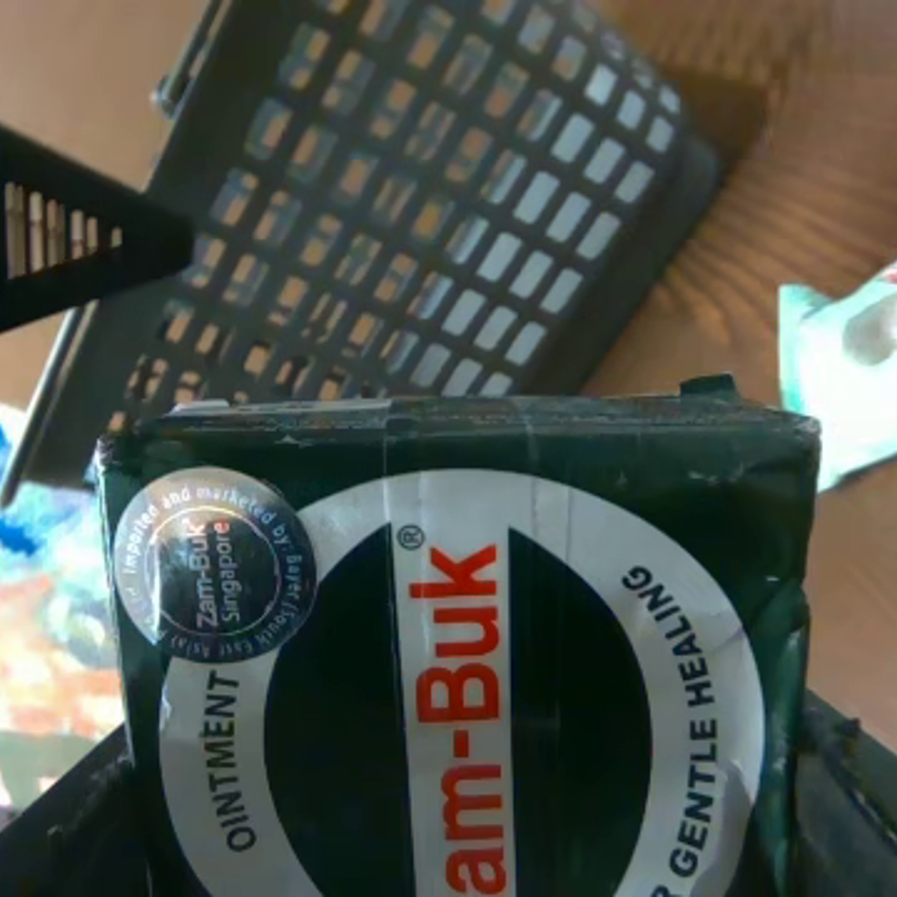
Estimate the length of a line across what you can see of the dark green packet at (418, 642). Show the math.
True size ≈ 6.2 cm
Endpoints: (121, 649), (806, 635)
Size in pixels = √((806 − 121)² + (649 − 635)²) = 685 px
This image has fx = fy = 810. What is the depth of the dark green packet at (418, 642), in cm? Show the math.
Depth = focal length × true size ÷ size in pixels = 810 × 6.2 ÷ 685 = 7.3 cm
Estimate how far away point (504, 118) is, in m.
0.395
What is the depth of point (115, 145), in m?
0.739
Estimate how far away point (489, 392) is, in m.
0.481
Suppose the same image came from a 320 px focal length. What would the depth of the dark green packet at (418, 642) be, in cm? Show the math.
Depth = focal length × true size ÷ size in pixels = 320 × 6.2 ÷ 685 = 2.9 cm
